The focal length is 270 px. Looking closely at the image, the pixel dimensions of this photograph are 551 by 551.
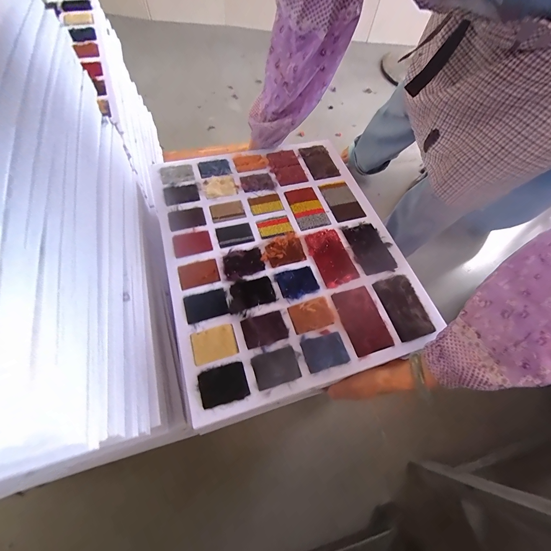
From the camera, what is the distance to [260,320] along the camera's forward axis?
0.36 meters

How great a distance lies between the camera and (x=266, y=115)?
0.46 m

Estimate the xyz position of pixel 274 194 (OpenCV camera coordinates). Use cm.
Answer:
(-0.3, -14.0, 47.0)

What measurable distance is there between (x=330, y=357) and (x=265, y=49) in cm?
203.6

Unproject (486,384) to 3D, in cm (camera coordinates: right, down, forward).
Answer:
(21.2, 10.9, 27.2)

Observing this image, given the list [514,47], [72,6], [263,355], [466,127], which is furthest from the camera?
[72,6]

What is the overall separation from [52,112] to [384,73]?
5.765 feet

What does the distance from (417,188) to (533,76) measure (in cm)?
23.6

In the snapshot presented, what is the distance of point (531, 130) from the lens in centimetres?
40.1

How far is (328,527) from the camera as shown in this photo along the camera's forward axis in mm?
637

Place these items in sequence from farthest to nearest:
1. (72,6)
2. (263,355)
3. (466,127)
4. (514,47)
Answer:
1. (72,6)
2. (466,127)
3. (514,47)
4. (263,355)

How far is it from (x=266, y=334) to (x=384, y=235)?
0.824 ft

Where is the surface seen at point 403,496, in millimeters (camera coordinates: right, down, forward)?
(292, 502, 616)

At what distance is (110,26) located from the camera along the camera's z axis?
624 mm

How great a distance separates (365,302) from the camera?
374 millimetres

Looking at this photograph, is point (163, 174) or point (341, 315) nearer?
point (341, 315)

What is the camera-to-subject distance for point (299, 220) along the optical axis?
0.44m

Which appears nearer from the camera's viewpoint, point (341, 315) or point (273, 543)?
point (341, 315)

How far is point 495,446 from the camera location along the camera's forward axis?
611 millimetres

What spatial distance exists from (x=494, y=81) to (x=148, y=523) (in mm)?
1141

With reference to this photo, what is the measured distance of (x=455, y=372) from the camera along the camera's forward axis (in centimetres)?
28.7

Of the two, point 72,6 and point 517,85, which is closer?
point 517,85

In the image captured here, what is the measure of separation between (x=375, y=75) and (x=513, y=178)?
1.36 m
